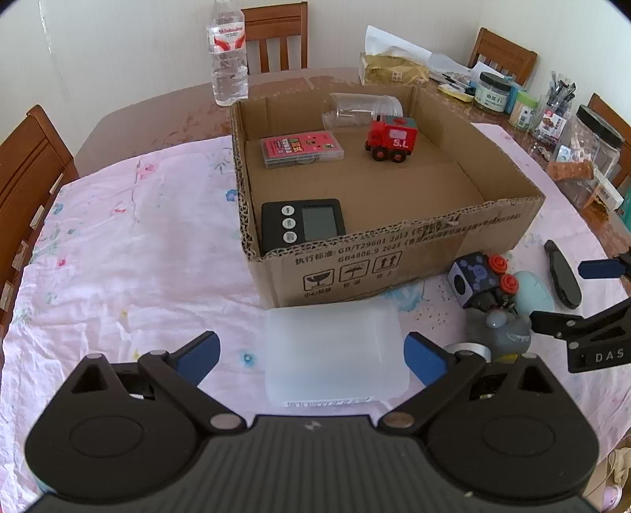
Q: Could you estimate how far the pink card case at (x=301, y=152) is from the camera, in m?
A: The depth is 0.304 meters.
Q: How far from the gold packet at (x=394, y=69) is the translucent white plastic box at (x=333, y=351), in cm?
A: Looks like 52.8 centimeters.
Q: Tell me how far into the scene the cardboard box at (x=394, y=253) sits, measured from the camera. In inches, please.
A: I'd say 7.4 inches.
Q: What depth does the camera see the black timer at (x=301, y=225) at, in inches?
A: That's 9.4 inches.
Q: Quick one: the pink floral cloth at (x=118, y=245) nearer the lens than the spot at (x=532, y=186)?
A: No.
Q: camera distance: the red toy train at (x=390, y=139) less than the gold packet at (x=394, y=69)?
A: Yes.
